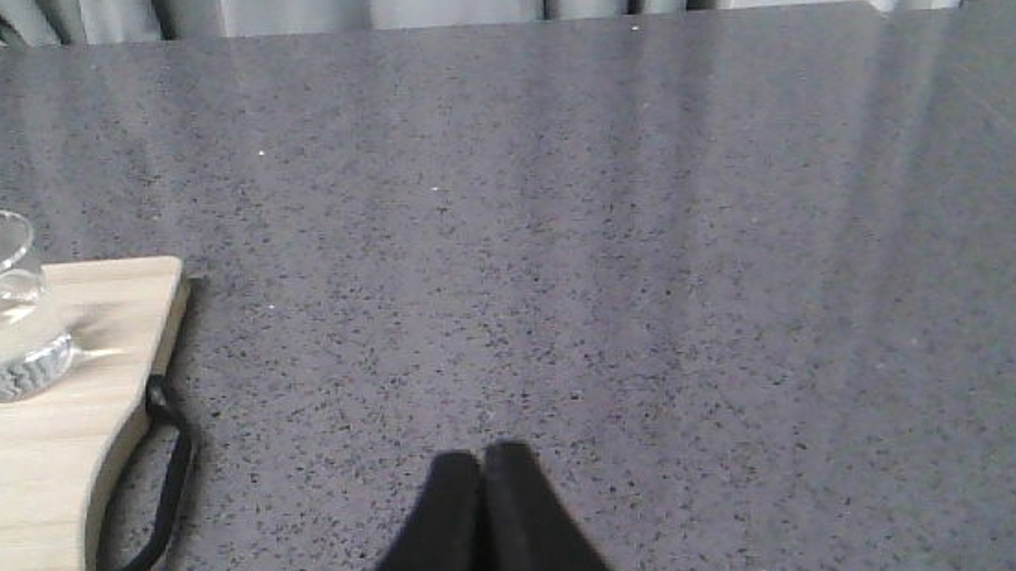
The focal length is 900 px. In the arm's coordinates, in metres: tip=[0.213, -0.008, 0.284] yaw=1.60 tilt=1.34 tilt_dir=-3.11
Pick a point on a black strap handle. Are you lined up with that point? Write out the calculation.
Black strap handle: at (172, 498)
Spot straight below the gripper: below the image
Offset right in the image ~ -0.121 m
Offset up in the image ~ 0.148 m
Image right, in the arm's axes = (cos(yaw), sin(yaw)) = (cos(1.60), sin(1.60)) = (-0.029, 1.000)
Image up, in the arm's axes = (-sin(yaw), cos(yaw)) = (-1.000, -0.029)
Move = offset right * image right + offset up * image up = -0.121 * (-0.029, 1.000) + 0.148 * (-1.000, -0.029) = (-0.144, -0.125) m
Goal = tip + move = (0.213, -0.008) + (-0.144, -0.125) = (0.069, -0.133) m
Length of the move = sqrt((-0.144)**2 + (-0.125)**2) = 0.191 m
Lined up (within 0.02 m)? 0.191 >= 0.02, so no
